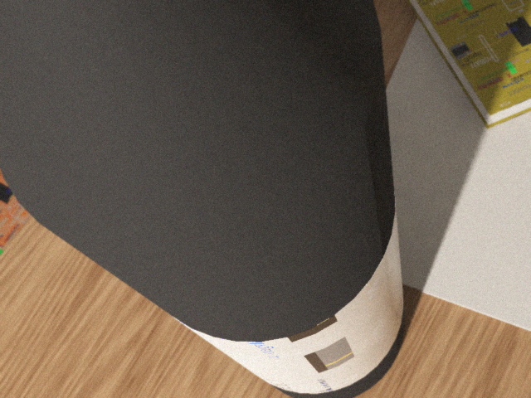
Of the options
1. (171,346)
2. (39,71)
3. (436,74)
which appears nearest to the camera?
(39,71)

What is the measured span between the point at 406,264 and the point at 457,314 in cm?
3.7

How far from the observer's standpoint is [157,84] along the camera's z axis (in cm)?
9.8

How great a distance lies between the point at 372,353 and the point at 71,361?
0.630ft

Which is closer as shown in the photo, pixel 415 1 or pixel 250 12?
pixel 250 12

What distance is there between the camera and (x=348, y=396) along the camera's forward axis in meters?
0.317

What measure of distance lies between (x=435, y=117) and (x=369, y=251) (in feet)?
0.751

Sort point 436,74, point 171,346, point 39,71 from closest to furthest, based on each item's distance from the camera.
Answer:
point 39,71 < point 171,346 < point 436,74

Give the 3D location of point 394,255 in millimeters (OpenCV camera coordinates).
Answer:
(43, 19, 212)

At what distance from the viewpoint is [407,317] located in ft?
1.105

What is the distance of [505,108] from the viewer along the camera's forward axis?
13.92 inches

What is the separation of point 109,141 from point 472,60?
1.026ft

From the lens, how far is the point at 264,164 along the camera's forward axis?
11.1 centimetres

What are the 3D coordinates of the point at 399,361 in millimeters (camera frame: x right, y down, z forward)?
(70, 85, 328)

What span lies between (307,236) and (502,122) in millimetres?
273

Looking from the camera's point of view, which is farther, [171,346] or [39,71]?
[171,346]

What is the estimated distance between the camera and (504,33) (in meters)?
0.373

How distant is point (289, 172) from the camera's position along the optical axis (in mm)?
114

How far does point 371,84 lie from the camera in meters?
0.122

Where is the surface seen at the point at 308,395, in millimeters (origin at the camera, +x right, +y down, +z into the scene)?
(20, 94, 300)

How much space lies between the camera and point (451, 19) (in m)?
0.385

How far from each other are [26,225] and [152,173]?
0.337 m
